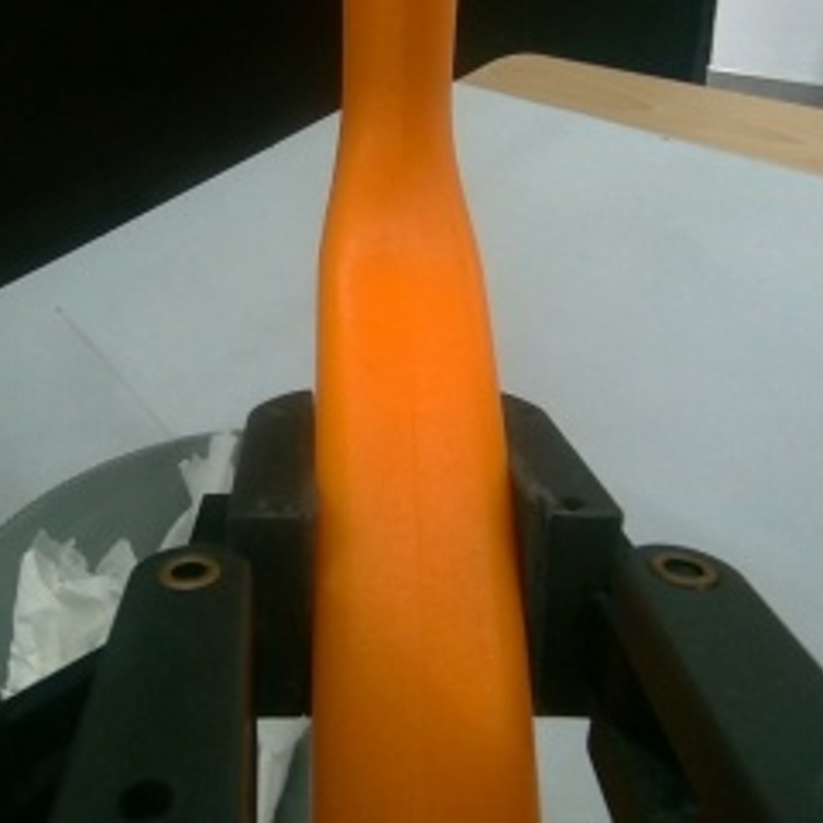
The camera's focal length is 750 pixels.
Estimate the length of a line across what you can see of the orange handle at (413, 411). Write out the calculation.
True span: about 2.1 cm
Edge pixels: (320, 411), (498, 411)
Span in pixels = 498 - 320 = 178 px
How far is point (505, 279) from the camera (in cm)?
33.2
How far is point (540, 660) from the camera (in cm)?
7.9
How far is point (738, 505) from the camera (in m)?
0.228
